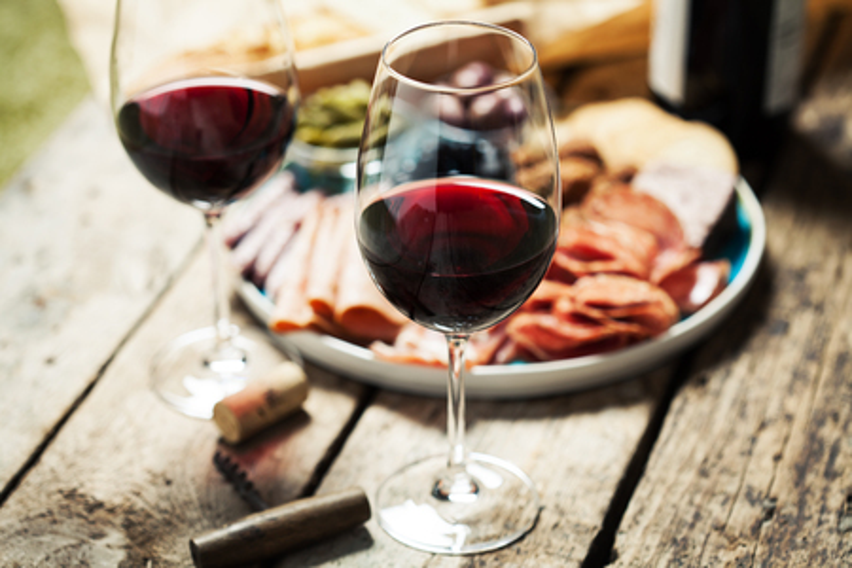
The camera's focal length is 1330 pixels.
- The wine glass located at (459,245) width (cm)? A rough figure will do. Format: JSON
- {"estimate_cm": 7}
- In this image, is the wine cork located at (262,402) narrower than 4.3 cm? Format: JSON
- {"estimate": true}
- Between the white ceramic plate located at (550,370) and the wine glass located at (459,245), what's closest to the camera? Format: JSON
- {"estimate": "wine glass"}
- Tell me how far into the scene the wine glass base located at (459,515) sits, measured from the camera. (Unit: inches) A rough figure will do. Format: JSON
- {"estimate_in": 22}
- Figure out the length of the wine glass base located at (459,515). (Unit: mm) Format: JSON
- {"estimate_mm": 70}
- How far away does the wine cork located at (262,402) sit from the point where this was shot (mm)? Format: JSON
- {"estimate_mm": 604}
